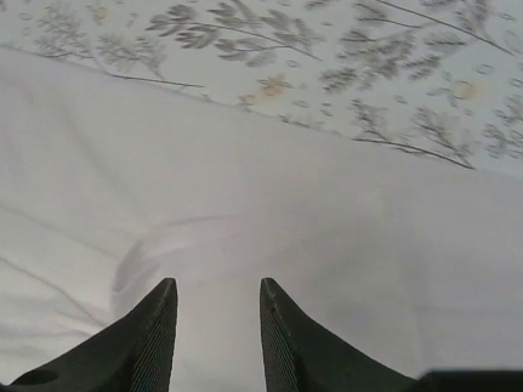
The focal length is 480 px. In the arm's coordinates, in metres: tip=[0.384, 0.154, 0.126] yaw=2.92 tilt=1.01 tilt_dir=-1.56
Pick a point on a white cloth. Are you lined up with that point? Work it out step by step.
White cloth: at (17, 192)
Spot straight below the gripper: (294, 282)
Offset right in the picture ≈ -0.189 m
Offset up in the picture ≈ 0.060 m
Picture right, in the arm's axes = (cos(yaw), sin(yaw)) = (cos(2.92), sin(2.92)) = (-0.976, 0.220)
Picture up, in the arm's axes = (-sin(yaw), cos(yaw)) = (-0.220, -0.976)
Move = offset right · picture right + offset up · picture up = -0.189 · (-0.976, 0.220) + 0.060 · (-0.220, -0.976) = (0.171, -0.100) m
Goal = tip + move = (0.384, 0.154) + (0.171, -0.100) = (0.555, 0.054) m
Distance to move = √(0.171² + (-0.100)²) = 0.198 m
Lined up (within 0.02 m)? 0.198 ≥ 0.02, so no
